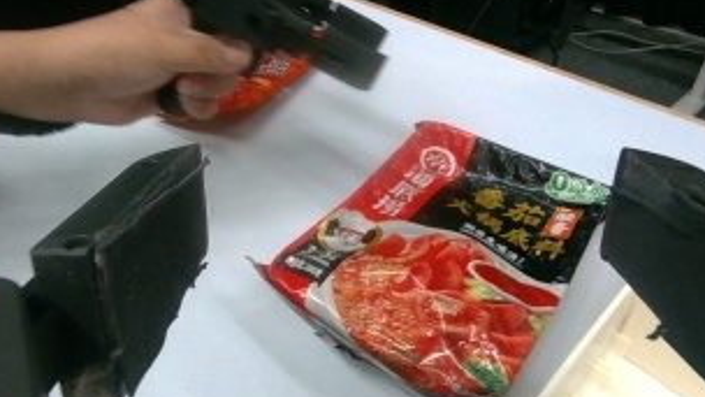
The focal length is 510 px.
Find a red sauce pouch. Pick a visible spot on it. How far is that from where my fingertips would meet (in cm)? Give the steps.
Where the fingertips would meet: pixel (393, 179), depth ≈ 11.2 cm
Red sauce pouch: pixel (425, 275), depth ≈ 26.7 cm
Ahead = object depth - fingertip depth = 26.7 - 11.2 = 15.5 cm
Right of the fingertips ≈ 2.9 cm
Down from the fingertips ≈ 6.0 cm
Distance = sqrt(ahead^2 + right^2 + down^2) = sqrt(15.5^2 + 2.9^2 + 6.0^2) = 16.9 cm
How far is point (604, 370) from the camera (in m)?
0.26
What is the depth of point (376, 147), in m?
0.42
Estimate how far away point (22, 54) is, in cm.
28.4
